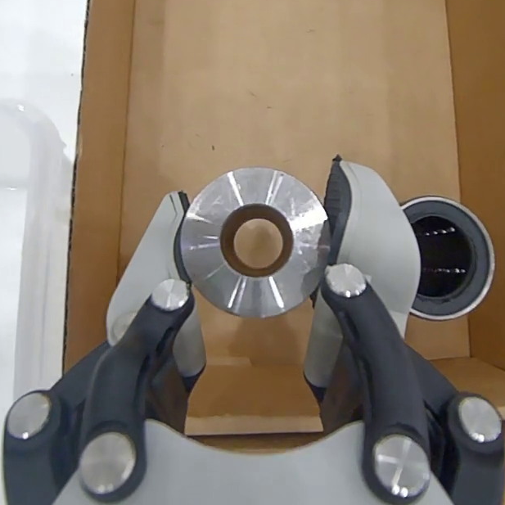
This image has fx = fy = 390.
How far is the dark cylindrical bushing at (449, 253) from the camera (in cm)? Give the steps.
Real size ≈ 4.9 cm
Endpoints: (444, 198), (455, 317)
Apparent size = √((455 - 444)² + (317 - 198)²) = 120 px
Depth = focal length · real size / apparent size = 390 · 4.9 / 120 = 15.9 cm
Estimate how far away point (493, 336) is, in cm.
20.7
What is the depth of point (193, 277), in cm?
10.6
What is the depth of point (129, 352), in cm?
7.6
